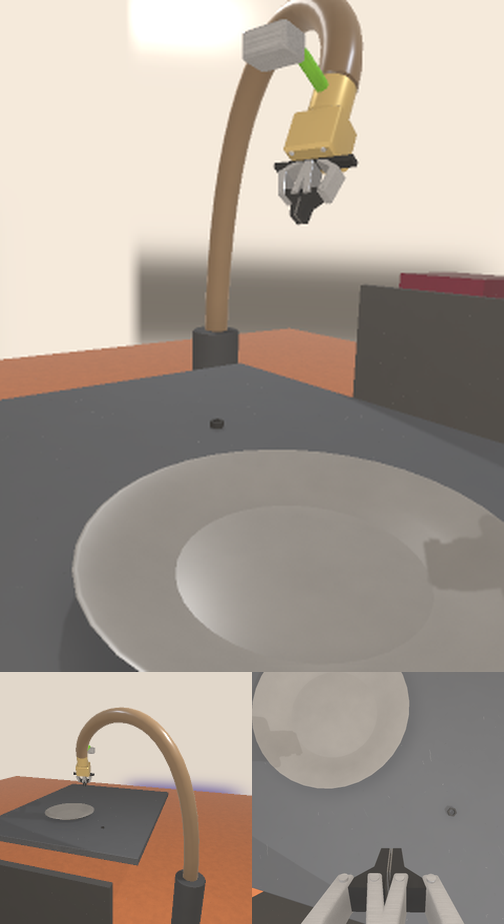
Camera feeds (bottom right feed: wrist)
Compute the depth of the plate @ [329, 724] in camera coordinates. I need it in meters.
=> Approximately 0.370 m
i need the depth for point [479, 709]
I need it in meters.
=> Approximately 0.329 m
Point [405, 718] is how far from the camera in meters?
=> Approximately 0.326 m
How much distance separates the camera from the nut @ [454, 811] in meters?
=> Approximately 0.321 m
